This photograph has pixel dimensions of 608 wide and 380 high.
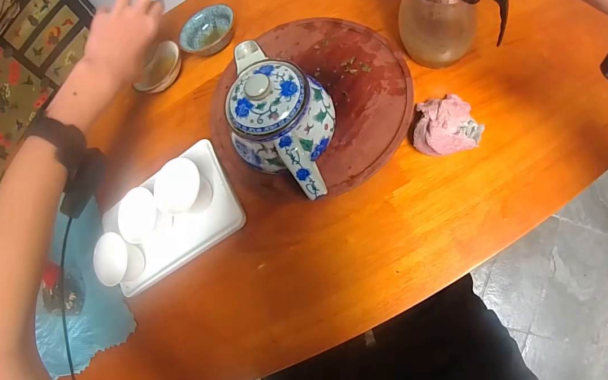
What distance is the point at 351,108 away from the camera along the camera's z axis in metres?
0.382

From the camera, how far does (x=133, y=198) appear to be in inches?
14.54

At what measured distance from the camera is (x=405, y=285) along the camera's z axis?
13.15 inches

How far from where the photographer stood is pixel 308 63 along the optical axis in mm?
415

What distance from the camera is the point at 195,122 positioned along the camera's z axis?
18.06 inches

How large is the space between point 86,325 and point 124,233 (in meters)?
0.194

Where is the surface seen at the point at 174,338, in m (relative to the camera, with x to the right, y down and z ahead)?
(-0.166, 0.181, 0.381)

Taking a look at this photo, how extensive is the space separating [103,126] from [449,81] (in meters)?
0.526

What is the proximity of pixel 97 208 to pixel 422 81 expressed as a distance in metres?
0.495

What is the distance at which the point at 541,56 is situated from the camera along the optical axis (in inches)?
13.83

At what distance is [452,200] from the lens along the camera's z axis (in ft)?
1.127

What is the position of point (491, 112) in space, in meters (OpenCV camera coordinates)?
(0.214, -0.089, 0.353)

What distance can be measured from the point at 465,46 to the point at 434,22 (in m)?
0.066

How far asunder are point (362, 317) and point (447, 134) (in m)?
0.205

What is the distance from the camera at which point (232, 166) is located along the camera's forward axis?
15.69 inches

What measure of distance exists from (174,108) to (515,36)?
0.488 metres

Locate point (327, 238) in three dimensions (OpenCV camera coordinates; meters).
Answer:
(0.024, 0.052, 0.368)

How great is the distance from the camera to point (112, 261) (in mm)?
356

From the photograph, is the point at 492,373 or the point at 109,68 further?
the point at 492,373
